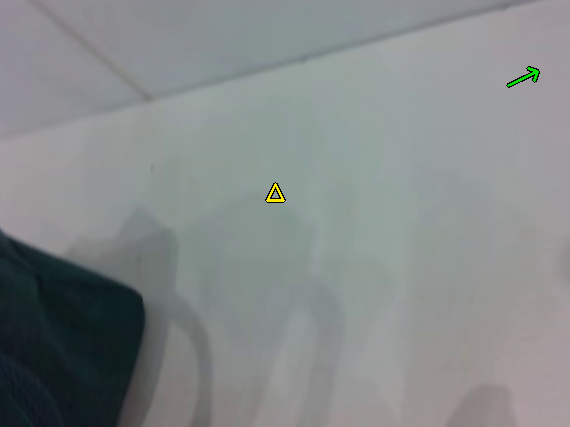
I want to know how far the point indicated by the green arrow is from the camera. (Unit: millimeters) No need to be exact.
That's 307 millimeters.

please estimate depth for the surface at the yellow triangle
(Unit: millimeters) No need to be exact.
369 millimeters, roughly.

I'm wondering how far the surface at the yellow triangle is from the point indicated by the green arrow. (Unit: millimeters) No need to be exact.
roughly 170 millimeters

